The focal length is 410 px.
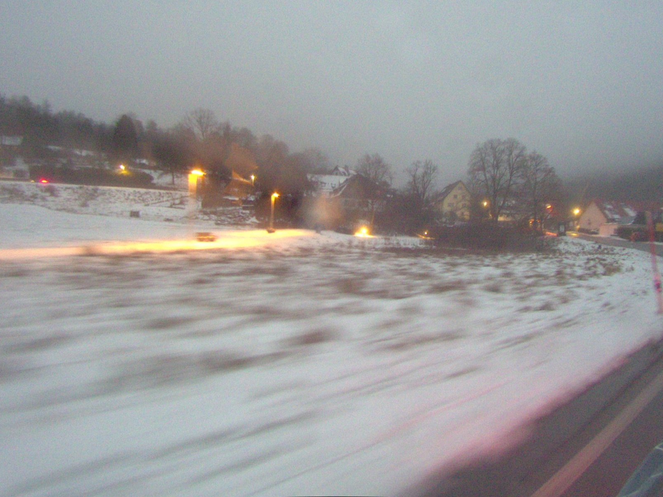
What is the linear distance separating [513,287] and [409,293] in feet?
12.5

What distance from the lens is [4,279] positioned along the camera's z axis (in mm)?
9726

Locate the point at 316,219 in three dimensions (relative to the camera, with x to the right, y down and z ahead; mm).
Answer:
(-2554, -4810, 70477)

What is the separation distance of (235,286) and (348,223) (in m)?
61.2

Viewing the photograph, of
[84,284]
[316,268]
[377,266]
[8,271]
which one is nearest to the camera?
[84,284]

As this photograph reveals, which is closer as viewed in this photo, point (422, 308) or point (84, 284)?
point (422, 308)

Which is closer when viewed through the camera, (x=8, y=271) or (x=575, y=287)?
(x=8, y=271)

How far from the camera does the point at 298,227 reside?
70117 mm

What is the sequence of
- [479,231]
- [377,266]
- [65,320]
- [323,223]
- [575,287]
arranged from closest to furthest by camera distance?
[65,320]
[575,287]
[377,266]
[479,231]
[323,223]

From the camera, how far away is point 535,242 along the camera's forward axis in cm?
5426

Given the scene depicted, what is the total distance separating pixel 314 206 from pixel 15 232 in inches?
1724

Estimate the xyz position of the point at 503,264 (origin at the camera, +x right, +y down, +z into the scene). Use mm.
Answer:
(7688, 709, 18235)

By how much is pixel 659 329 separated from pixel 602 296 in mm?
3971

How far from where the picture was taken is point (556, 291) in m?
11.1

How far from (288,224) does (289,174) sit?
28.0ft

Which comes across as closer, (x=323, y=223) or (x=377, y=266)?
(x=377, y=266)

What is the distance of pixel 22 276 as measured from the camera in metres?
10.3

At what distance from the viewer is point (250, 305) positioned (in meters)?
7.04

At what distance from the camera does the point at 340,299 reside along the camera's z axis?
8.47 metres

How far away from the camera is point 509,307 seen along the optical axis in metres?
8.55

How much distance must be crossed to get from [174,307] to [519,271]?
13457mm

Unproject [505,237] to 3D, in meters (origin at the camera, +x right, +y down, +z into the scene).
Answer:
(23.09, -1.45, 54.08)

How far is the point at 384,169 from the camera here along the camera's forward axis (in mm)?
72734
